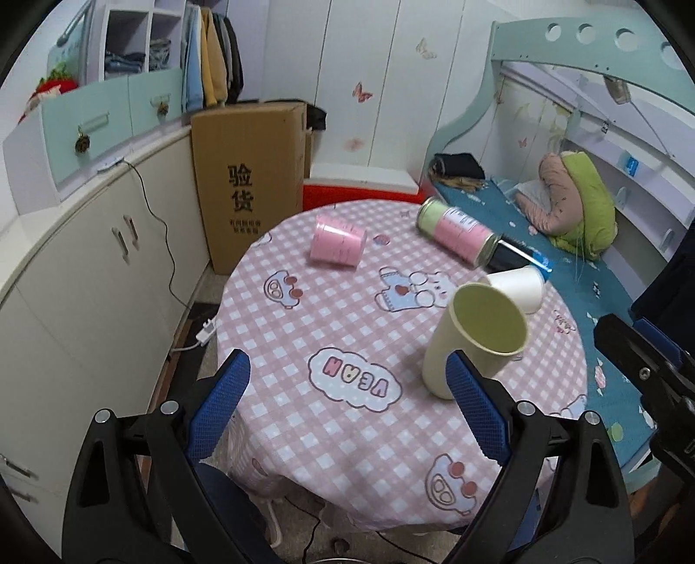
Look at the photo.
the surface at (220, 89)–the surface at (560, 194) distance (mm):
1857
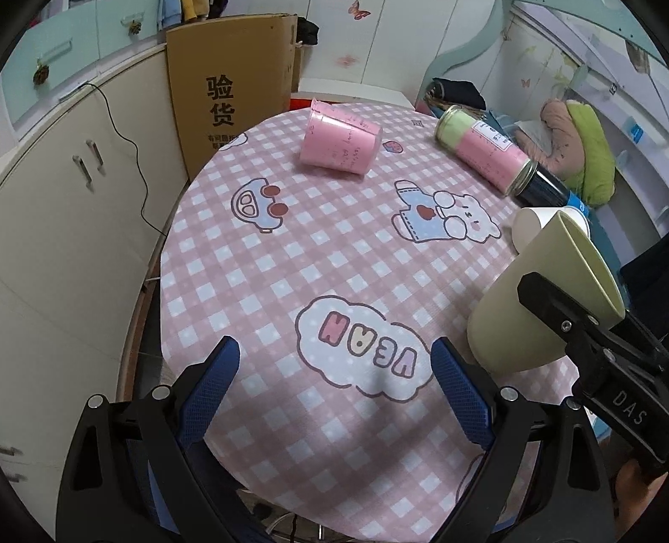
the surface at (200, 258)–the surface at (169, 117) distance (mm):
993
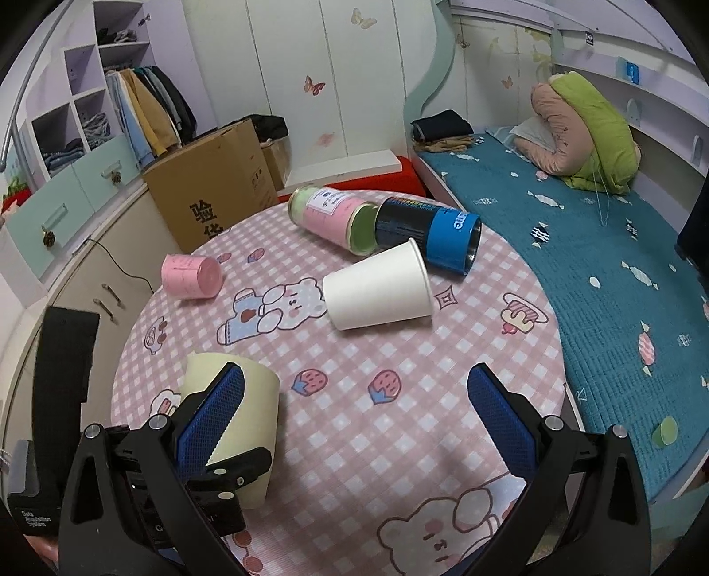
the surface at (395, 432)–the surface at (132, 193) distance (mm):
1314
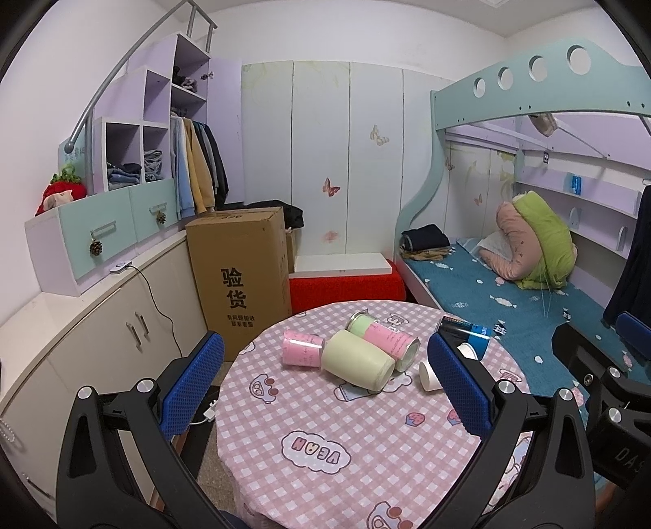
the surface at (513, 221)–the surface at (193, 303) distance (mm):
1951
